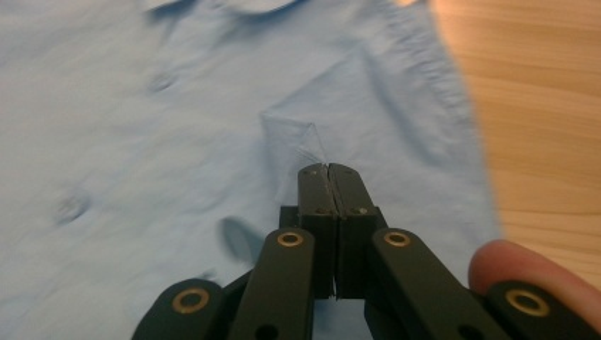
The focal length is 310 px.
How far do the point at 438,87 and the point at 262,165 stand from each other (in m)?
0.079

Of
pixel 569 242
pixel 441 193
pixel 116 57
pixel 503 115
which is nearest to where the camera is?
pixel 441 193

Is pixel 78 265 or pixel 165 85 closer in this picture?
pixel 78 265

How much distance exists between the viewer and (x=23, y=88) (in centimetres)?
16.9

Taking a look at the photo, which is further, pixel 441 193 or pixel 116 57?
pixel 116 57

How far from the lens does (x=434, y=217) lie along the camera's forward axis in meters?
0.095

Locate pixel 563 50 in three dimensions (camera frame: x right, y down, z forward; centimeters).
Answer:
(14.0, -6.4, 16.3)

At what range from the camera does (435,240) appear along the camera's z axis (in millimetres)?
93

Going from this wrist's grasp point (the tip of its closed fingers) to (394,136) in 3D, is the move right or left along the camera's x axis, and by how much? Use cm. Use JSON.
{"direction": "right", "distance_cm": 2.6}

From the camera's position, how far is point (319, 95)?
13.5 cm

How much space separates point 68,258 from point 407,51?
0.566ft

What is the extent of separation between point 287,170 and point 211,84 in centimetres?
8.5

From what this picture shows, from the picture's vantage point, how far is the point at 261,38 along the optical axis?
0.171 meters

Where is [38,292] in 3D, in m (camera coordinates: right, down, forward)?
(-0.102, 0.048, 0.120)

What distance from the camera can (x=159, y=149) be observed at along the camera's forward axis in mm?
124

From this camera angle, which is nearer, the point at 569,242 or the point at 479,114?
the point at 569,242

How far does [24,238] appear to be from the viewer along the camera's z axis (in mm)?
130

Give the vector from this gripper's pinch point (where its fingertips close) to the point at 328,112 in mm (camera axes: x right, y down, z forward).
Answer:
(3, -30, 14)

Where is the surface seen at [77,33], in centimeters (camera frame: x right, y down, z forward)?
(-13.6, -8.3, 18.6)

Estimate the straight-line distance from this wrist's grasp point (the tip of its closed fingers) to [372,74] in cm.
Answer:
5.9

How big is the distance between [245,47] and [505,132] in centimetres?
13.8

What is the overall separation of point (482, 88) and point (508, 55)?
0.095 ft

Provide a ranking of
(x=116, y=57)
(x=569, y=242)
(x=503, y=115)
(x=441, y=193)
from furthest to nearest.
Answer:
(x=116, y=57) > (x=503, y=115) > (x=569, y=242) > (x=441, y=193)

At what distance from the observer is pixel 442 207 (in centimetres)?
9.6

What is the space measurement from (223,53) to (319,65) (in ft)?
0.193

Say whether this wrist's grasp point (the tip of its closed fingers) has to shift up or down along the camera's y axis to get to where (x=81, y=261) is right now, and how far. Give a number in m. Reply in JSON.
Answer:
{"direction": "down", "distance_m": 0.031}

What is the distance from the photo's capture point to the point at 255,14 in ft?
0.597
